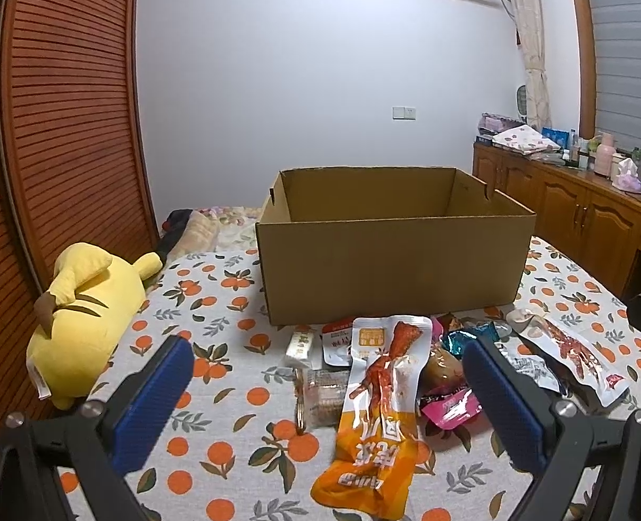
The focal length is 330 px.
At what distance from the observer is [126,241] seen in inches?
40.92

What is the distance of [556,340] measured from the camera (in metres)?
0.276

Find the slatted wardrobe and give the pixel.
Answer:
[42, 105]

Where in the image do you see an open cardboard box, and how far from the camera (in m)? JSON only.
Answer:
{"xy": [396, 258], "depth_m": 0.319}

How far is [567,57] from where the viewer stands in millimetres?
1329

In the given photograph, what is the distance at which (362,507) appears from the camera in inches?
6.75

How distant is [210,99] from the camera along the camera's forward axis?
190.5 centimetres

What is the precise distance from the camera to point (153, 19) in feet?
5.114

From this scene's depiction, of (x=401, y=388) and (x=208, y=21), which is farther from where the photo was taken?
(x=208, y=21)

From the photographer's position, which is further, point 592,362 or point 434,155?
point 434,155

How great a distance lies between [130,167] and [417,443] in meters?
1.288

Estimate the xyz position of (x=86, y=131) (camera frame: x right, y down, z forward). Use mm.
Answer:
(-730, -387, 749)

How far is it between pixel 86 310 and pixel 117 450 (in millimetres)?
554

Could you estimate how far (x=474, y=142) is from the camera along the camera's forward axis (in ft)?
7.180

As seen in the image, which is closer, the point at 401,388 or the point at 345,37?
the point at 401,388

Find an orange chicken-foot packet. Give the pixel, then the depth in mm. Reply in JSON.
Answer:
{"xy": [378, 423], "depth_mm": 209}

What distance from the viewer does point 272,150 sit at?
83.42 inches

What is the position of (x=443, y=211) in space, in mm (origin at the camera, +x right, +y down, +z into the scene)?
(219, -86, 541)

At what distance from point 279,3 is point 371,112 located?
3.328ft

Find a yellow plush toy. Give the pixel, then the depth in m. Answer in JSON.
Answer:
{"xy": [79, 323], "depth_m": 0.424}

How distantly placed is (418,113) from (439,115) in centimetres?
16.7
